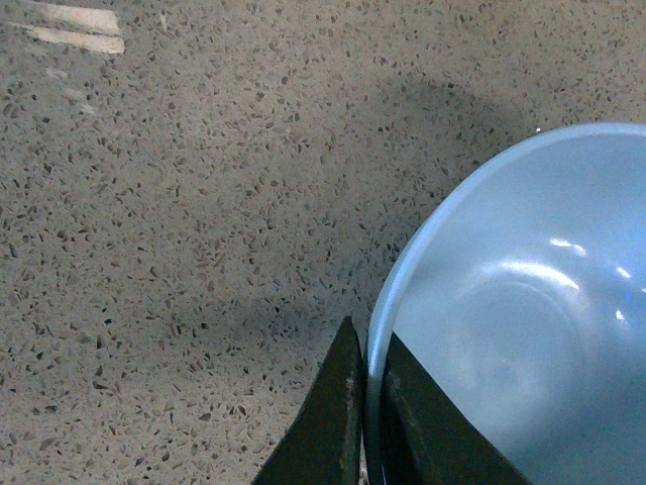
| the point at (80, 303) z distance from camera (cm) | 12.1 |
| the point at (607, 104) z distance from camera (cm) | 16.6 |
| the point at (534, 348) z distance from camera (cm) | 13.8 |
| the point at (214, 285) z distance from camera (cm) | 13.2 |
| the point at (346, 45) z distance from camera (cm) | 14.8 |
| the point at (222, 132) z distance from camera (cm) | 13.5 |
